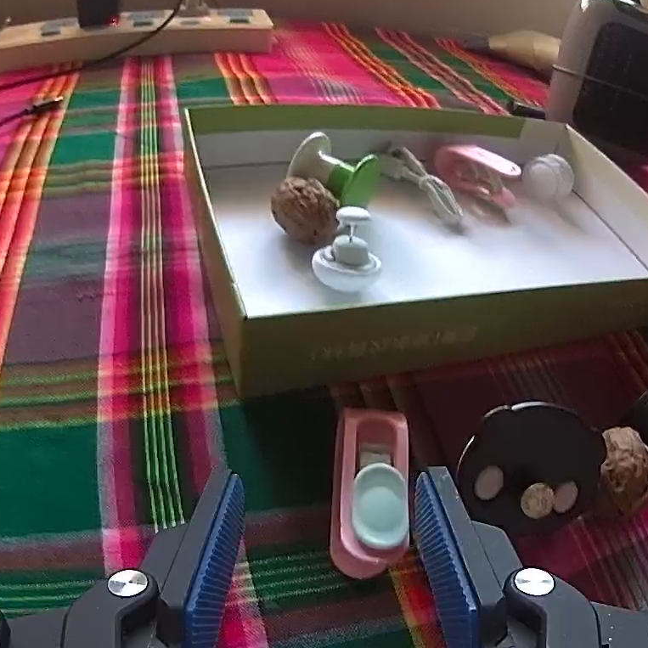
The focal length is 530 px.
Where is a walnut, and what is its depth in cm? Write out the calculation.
Pixel: (301, 202)
Edge pixels: (284, 231), (326, 189)
Size in pixels = √((326 − 284)² + (231 − 189)²) = 59 px
Real size ≈ 2.4 cm
Depth = focal length × real size / size in pixels = 530 × 2.4 / 59 = 21.6 cm
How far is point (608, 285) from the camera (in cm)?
18.0
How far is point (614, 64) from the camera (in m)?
0.307
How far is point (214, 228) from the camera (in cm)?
16.3
